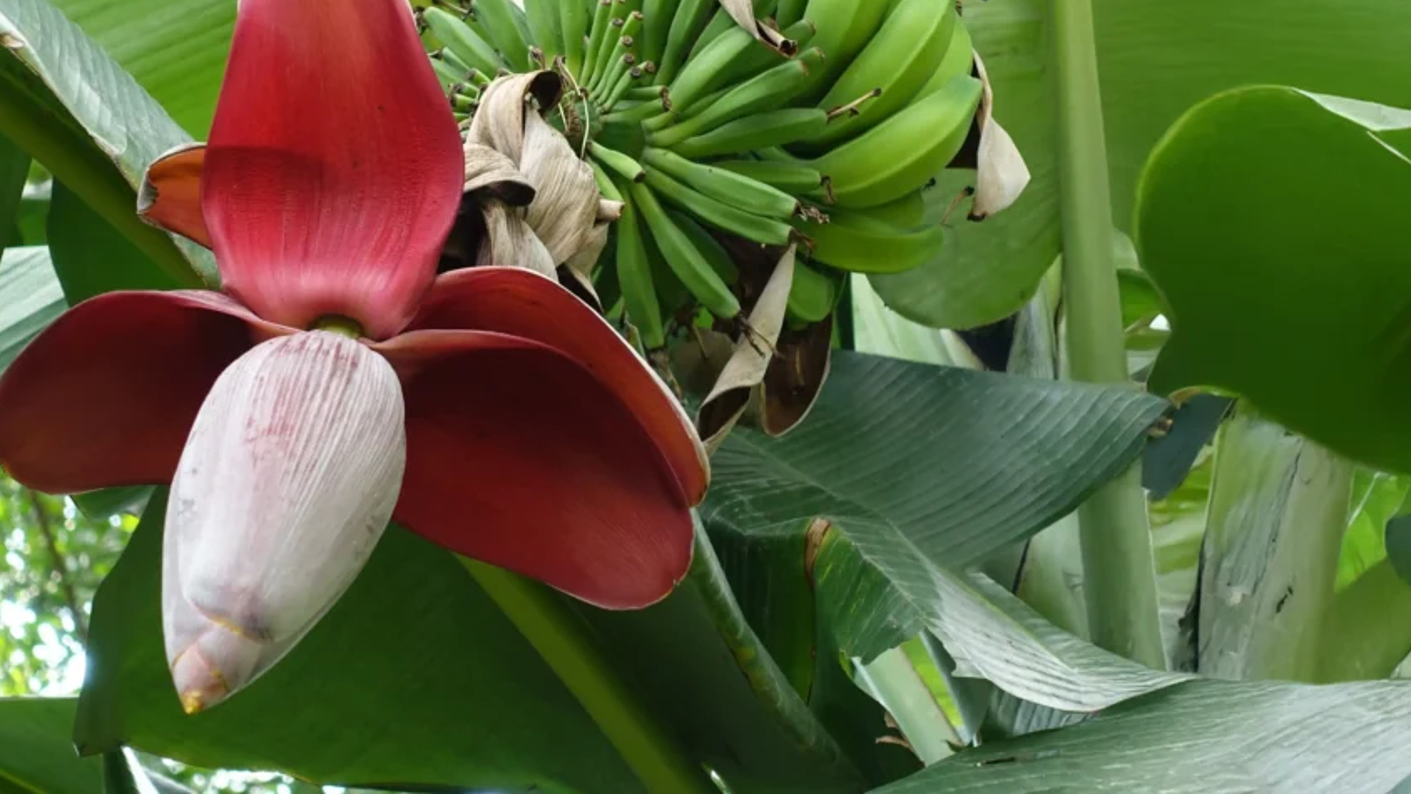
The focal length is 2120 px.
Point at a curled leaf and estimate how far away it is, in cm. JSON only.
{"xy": [537, 171], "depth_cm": 108.6}
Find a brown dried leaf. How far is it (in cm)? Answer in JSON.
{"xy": [748, 355], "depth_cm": 123.6}
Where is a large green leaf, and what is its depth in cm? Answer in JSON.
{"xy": [905, 488], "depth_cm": 146.2}
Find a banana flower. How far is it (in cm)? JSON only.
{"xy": [343, 355], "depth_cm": 95.0}
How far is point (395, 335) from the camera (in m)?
0.996
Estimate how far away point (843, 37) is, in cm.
132.4
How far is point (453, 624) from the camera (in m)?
1.437
